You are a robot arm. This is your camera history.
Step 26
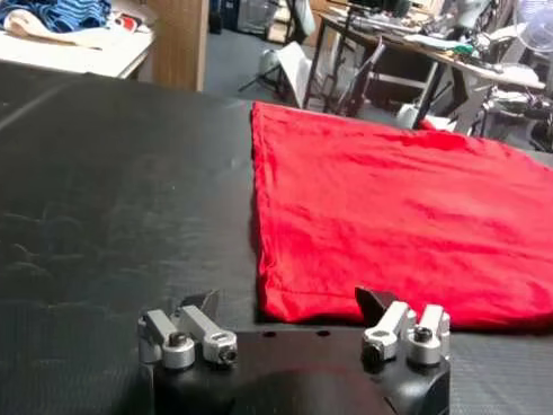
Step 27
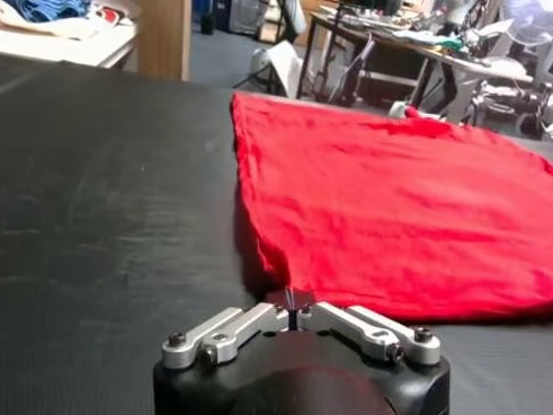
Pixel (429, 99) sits 299.1 cm from the camera.
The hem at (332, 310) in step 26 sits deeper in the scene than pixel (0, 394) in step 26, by 9.5 cm.
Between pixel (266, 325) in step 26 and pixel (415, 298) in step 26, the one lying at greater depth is pixel (415, 298) in step 26.
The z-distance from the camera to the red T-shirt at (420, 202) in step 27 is 36.9 cm.
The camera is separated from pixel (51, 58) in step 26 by 59.6 cm.
